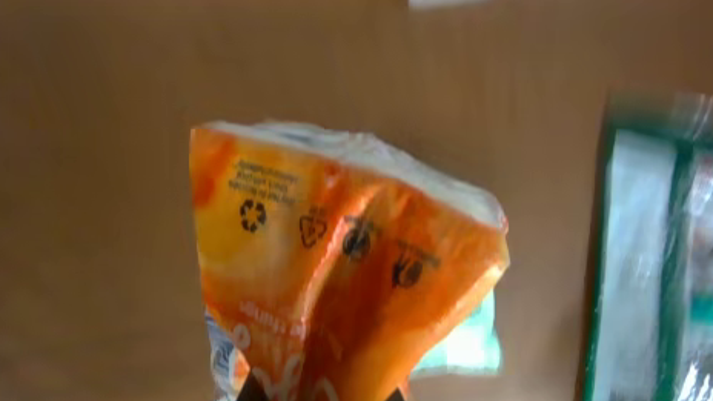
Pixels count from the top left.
What is the distance between the camera and the spot at (314, 45)?
[A] 1549 mm [B] 601 mm [C] 375 mm [D] 965 mm
C
Check: the spot at (77, 241) nearer than 450 mm to camera?
[A] No [B] Yes
B
What distance separates the spot at (183, 76) from the camera?
[A] 74 mm [B] 161 mm [C] 350 mm [D] 759 mm
C
Depth check: which is nearer the camera, the spot at (600, 178) or the spot at (268, 97)?
[A] the spot at (600, 178) [B] the spot at (268, 97)
B
For this image, determine the depth of the spot at (687, 392).
[A] 193 mm [B] 405 mm
B
